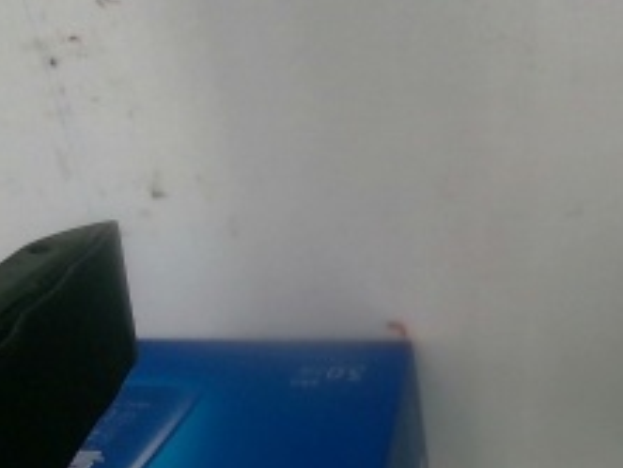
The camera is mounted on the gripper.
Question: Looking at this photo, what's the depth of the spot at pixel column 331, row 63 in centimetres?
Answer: 26.1 cm

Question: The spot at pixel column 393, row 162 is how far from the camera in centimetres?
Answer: 27.2 cm

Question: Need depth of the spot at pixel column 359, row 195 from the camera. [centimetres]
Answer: 28.3 cm

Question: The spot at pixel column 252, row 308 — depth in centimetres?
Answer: 32.3 cm

